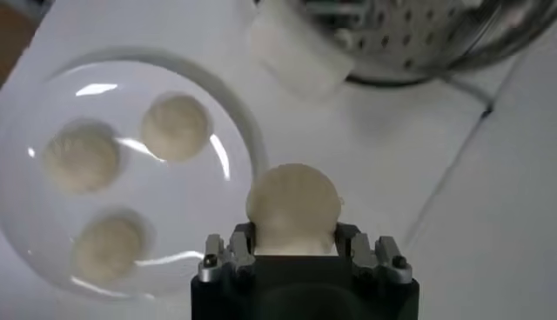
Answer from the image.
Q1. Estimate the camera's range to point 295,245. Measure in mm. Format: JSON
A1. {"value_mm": 220}

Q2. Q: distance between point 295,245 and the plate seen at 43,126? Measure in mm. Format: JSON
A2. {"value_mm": 388}

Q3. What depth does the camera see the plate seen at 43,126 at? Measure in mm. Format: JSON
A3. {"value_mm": 383}

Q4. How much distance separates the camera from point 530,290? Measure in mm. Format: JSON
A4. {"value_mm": 619}

